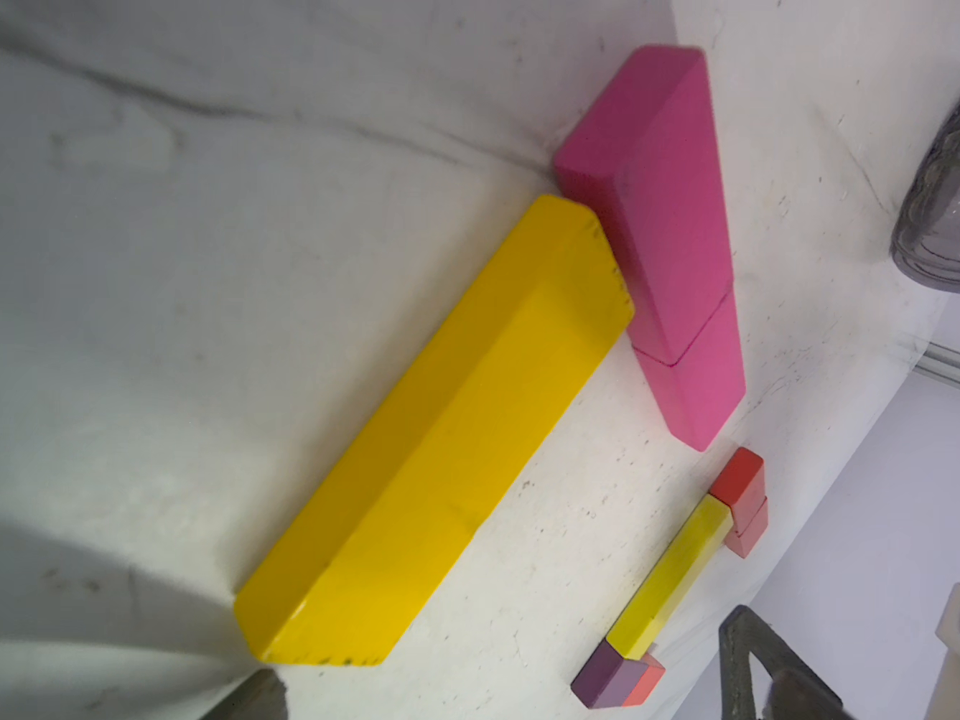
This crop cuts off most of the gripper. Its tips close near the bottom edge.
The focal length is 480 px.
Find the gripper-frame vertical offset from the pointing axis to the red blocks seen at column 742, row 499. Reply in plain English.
The gripper's vertical error to the red blocks seen at column 742, row 499, expressed in its own frame, is 6.0cm down.
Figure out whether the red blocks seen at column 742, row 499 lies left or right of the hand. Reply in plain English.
The lateral correction needed for the red blocks seen at column 742, row 499 is to the right.
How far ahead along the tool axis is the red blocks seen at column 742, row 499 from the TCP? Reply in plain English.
Counting only the direction the gripper points, the red blocks seen at column 742, row 499 is ahead of the jaw tips by 14.7cm.
